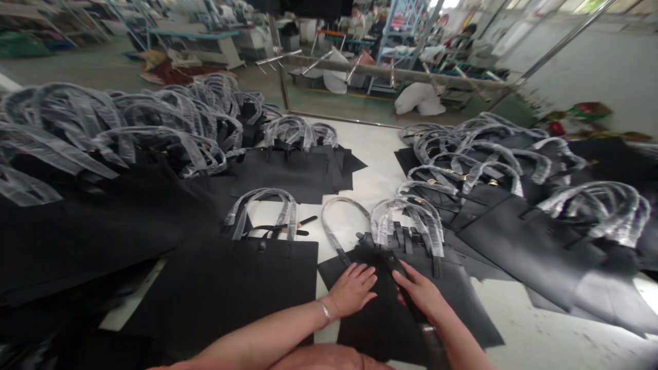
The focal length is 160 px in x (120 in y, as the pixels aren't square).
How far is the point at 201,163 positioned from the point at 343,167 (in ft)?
1.65

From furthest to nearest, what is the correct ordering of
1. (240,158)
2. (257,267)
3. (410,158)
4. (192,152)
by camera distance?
(410,158)
(240,158)
(192,152)
(257,267)

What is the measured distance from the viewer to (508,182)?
0.57 meters

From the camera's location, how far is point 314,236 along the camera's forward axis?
0.52 m

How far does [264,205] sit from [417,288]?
0.52m

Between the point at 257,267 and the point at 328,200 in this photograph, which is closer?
the point at 257,267

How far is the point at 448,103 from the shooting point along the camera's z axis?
290.5 cm

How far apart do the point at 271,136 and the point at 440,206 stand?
77.2cm

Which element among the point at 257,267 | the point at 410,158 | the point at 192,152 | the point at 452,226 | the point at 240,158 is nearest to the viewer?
the point at 257,267

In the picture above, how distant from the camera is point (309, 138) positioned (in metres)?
0.68

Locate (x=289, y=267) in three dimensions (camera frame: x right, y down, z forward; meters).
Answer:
(-0.115, 0.296, 0.448)

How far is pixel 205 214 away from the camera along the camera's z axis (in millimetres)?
505

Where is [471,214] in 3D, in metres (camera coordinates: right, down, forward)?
(0.493, 0.127, 0.566)

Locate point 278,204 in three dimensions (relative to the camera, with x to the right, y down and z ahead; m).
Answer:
(-0.189, 0.085, 0.592)

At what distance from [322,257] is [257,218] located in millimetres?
269

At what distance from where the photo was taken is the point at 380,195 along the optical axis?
642 mm

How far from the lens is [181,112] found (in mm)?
500

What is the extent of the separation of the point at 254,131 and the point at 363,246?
2.732 ft

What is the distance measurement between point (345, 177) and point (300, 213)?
0.27 m

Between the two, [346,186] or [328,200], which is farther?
[346,186]

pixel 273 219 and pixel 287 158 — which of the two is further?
pixel 287 158

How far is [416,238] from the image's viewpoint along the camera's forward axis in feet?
1.69

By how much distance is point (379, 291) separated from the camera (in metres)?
0.47
